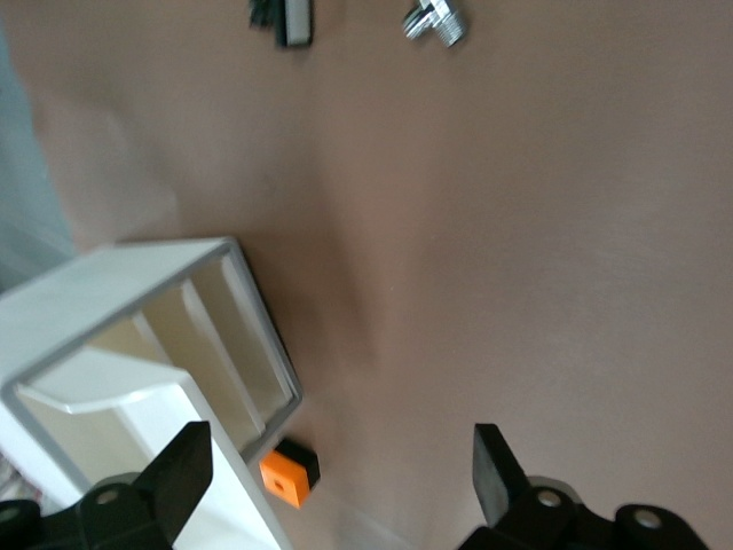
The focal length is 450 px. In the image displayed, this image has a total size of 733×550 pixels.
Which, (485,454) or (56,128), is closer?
(485,454)

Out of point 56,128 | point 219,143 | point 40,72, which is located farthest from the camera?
point 56,128

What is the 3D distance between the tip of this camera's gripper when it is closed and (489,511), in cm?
5.8

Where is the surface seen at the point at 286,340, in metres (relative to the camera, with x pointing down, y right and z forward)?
(0.087, -0.119, 0.637)

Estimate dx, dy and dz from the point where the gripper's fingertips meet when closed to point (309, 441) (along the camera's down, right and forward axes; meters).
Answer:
(0.210, -0.091, 0.582)

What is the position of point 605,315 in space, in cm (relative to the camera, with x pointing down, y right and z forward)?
(3.0, 19.9, 37.4)

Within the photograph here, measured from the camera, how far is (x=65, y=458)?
0.420 meters

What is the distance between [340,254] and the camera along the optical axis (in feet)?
1.643

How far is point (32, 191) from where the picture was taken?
840 mm

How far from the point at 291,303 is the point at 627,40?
1.469ft

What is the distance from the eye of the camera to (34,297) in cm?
57.6

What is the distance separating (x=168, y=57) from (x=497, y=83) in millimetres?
371

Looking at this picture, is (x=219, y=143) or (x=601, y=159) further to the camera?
(x=219, y=143)

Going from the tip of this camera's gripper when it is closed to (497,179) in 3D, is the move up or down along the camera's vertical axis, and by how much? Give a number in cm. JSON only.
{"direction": "up", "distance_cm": 14.5}

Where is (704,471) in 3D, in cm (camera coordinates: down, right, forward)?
(17.2, 30.1, 39.6)

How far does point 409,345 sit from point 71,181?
0.641 metres

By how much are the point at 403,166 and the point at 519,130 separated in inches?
4.24

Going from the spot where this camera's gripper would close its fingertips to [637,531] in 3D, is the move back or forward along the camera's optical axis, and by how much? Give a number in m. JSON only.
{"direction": "back", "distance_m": 0.073}

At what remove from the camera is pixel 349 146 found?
1.392 ft

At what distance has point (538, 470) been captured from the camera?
1.649 ft

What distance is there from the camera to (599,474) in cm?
46.1

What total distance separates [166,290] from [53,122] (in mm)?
407

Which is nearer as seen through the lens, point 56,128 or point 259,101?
point 259,101

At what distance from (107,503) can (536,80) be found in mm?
341

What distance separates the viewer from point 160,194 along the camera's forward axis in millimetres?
624

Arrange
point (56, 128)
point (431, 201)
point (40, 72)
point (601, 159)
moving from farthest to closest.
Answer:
point (56, 128) → point (40, 72) → point (431, 201) → point (601, 159)

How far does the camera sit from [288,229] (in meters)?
0.525
